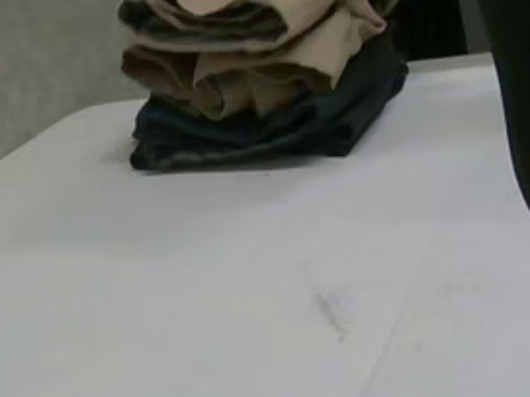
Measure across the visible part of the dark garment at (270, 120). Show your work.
Physical span ≈ 24.4 cm
Edge pixels: (132, 158), (402, 85)
Span in pixels = √((402 − 132)² + (158 − 85)²) = 280 px
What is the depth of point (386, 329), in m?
0.380
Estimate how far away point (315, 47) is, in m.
0.580
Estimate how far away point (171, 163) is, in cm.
66.0
